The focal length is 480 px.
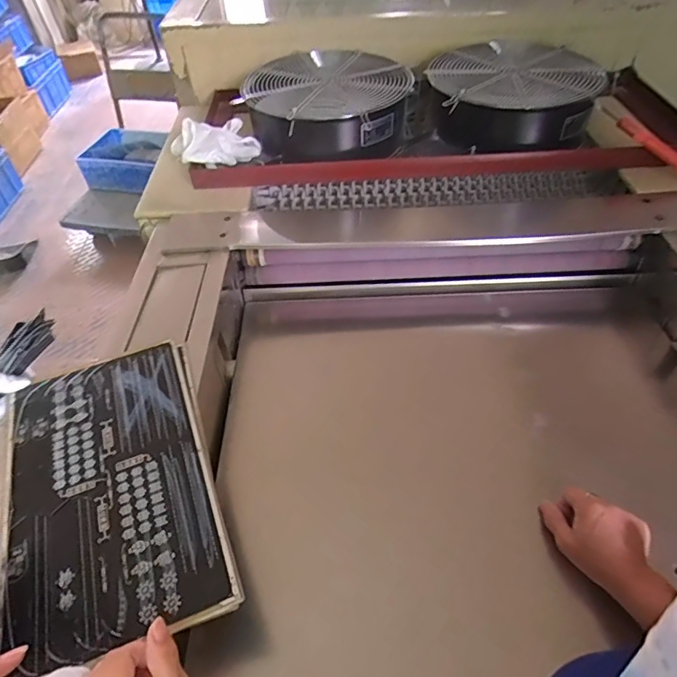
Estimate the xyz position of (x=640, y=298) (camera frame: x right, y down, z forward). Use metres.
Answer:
(0.543, -0.071, 0.857)

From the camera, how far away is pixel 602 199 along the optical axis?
82.9 cm

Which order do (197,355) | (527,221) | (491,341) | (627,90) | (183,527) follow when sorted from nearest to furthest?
(183,527), (197,355), (491,341), (527,221), (627,90)

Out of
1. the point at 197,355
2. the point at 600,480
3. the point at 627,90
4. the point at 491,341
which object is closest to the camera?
the point at 197,355

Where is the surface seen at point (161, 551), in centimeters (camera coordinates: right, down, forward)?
(-16.4, 19.8, 44.4)

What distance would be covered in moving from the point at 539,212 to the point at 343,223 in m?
0.39

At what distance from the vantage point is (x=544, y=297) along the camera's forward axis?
2.861 feet

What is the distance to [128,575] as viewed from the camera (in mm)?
430

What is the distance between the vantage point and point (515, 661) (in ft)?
2.01

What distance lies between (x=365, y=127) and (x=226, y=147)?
273 millimetres

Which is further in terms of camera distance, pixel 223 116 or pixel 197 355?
pixel 223 116

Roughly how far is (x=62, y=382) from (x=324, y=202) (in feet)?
1.97

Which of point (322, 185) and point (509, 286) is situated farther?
point (322, 185)

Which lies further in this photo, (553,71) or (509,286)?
(553,71)

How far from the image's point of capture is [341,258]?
0.85 metres

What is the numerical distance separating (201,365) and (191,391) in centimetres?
4.3

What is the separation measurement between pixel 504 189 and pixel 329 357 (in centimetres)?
51.0

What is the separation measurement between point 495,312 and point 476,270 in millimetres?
96

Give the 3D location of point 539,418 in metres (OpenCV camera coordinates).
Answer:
(0.339, 0.135, 0.805)

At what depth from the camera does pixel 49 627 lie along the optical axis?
40.5 cm

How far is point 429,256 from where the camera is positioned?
0.82 meters

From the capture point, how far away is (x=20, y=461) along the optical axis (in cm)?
51.2

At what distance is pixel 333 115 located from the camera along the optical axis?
89.4 centimetres
